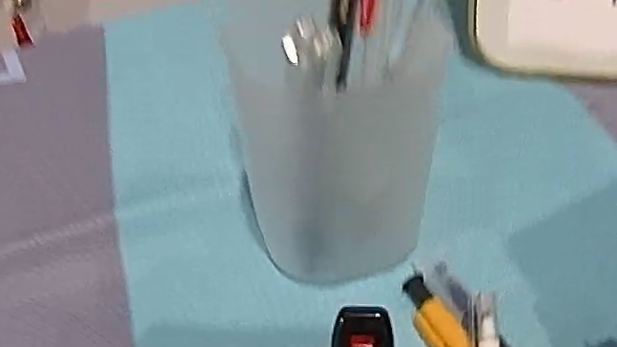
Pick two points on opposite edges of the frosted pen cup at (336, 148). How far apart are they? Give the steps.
Real size ~ 6.4 cm
Edges: (242, 152), (433, 144)
Apparent size = sqrt((433 - 242)**2 + (152 - 144)**2) = 191 px
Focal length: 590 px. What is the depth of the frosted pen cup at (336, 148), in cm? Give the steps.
Depth = focal length * real size / apparent size = 590 * 6.4 / 191 = 19.8 cm
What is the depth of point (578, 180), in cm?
27.6
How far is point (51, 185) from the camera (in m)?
0.26
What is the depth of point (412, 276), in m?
0.23
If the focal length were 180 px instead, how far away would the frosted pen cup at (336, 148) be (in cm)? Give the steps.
Depth = focal length * real size / apparent size = 180 * 6.4 / 191 = 6.0 cm
